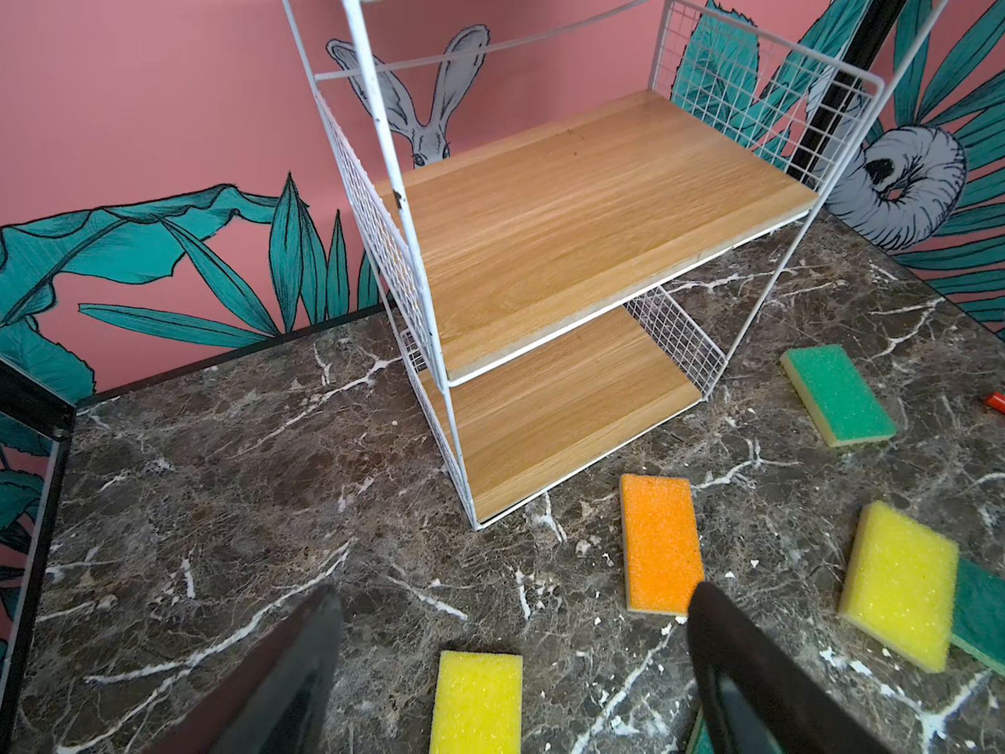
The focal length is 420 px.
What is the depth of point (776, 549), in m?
0.413
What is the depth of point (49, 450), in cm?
53.2
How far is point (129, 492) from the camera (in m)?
0.458
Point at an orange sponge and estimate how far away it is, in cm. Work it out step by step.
Pixel: (663, 563)
Edges: (624, 546), (698, 542)
Span in pixels = sqrt((698 - 624)**2 + (546 - 542)**2) = 74 px
True span ~ 7.0 cm
Distance = focal length * true span / span in pixels = 420 * 7.0 / 74 = 39.7 cm
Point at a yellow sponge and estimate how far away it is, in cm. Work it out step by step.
Pixel: (897, 595)
Edges: (890, 647), (916, 523)
Span in pixels = sqrt((916 - 890)**2 + (647 - 523)**2) = 127 px
True span ~ 11.3 cm
Distance = focal length * true span / span in pixels = 420 * 11.3 / 127 = 37.4 cm
